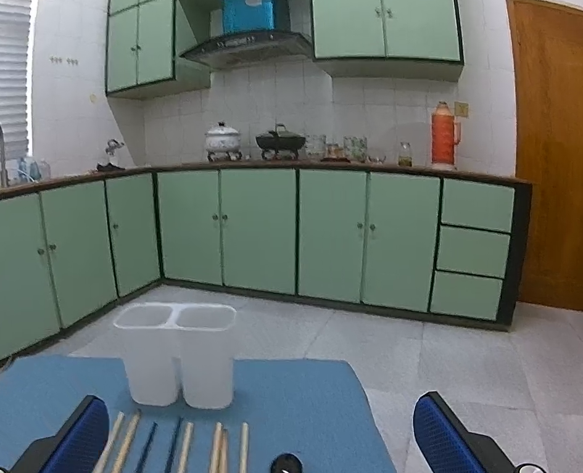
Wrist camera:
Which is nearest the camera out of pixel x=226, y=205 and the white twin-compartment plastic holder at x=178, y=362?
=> the white twin-compartment plastic holder at x=178, y=362
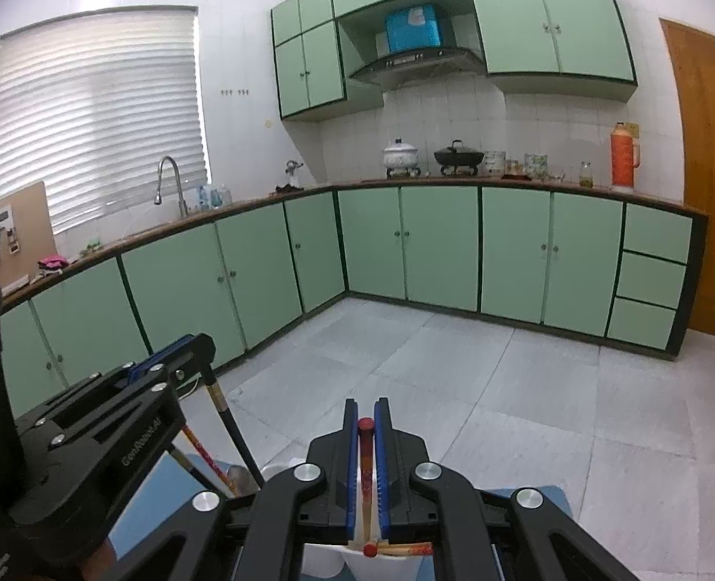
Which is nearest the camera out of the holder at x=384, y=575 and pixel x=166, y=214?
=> the holder at x=384, y=575
